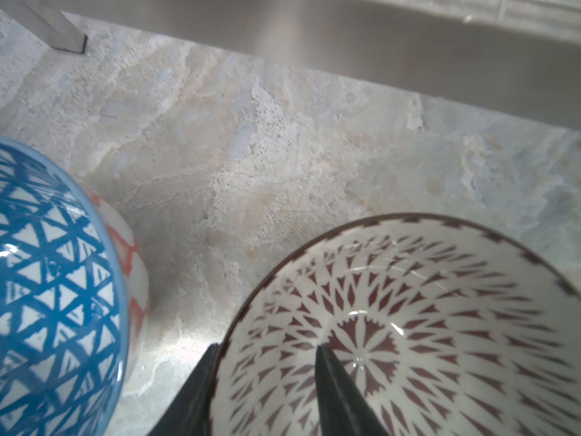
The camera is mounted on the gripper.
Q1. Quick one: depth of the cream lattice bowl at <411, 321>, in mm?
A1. 112 millimetres.

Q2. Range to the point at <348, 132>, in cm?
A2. 12.9 centimetres.

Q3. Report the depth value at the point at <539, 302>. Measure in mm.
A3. 78 millimetres.

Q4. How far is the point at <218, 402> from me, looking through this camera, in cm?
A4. 6.3 centimetres.

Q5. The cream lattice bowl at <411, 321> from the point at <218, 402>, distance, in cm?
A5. 8.7 centimetres.

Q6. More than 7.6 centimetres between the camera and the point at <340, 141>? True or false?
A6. True.

